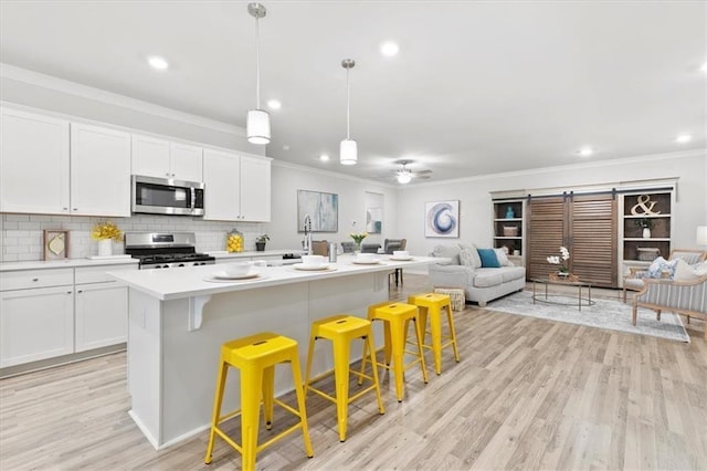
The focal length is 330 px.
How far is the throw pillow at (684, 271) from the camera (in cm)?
380.9
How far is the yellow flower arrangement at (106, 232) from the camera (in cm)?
355.7
